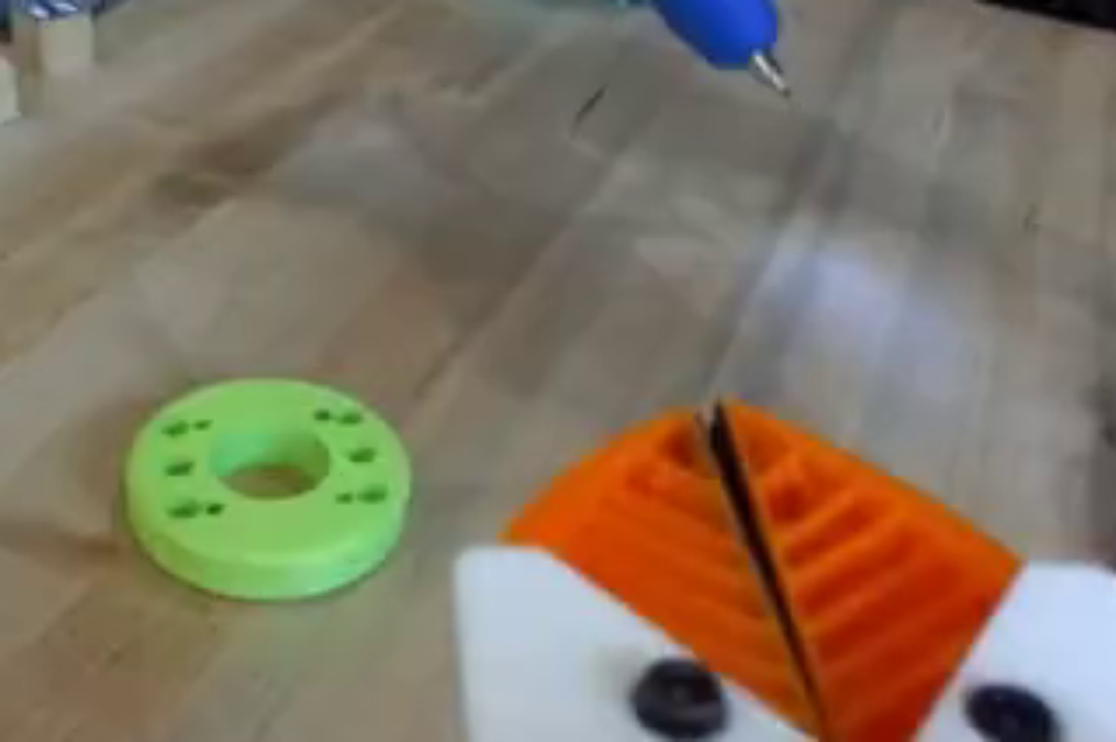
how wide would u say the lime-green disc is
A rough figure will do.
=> 85mm
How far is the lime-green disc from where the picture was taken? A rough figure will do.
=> 417mm
